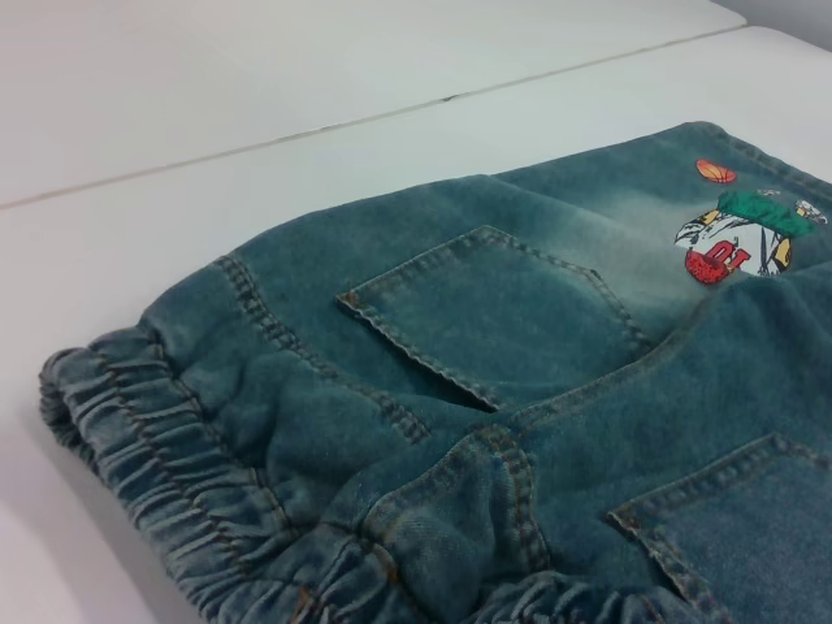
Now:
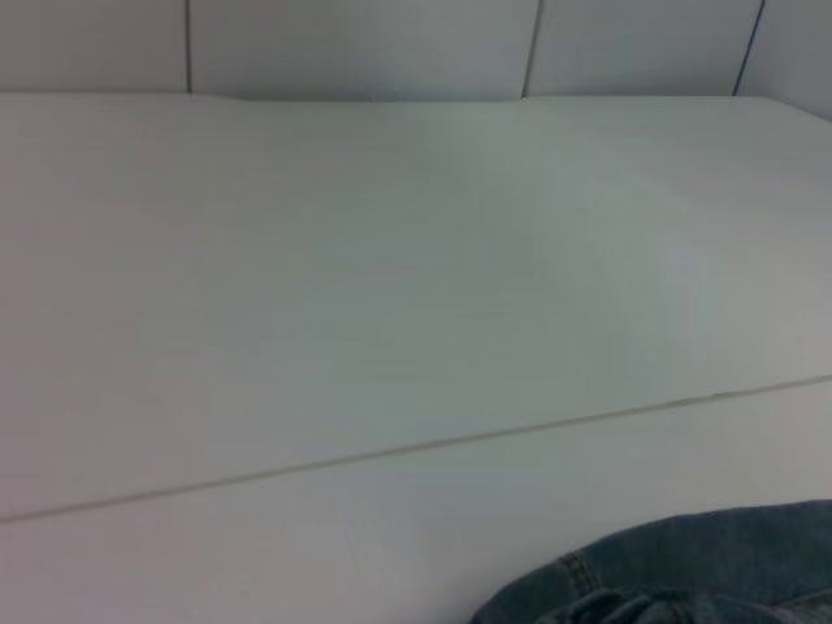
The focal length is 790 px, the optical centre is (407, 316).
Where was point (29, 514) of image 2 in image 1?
out of view
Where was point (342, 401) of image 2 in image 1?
out of view
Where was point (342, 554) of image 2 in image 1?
out of view
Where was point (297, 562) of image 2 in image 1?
out of view
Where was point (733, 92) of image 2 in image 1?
out of view
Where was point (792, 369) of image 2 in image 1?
[396, 103]
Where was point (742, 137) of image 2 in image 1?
out of view
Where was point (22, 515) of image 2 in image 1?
out of view
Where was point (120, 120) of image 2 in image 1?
out of view
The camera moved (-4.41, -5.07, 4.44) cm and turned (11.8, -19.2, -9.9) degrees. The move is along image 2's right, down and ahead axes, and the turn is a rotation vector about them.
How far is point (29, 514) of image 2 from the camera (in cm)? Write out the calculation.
Match in image 1: out of view, so can't triangulate
Depth by eye: about 32.3 cm
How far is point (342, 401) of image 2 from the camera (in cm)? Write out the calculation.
Match in image 1: out of view, so can't triangulate
Depth by eye: about 41.0 cm
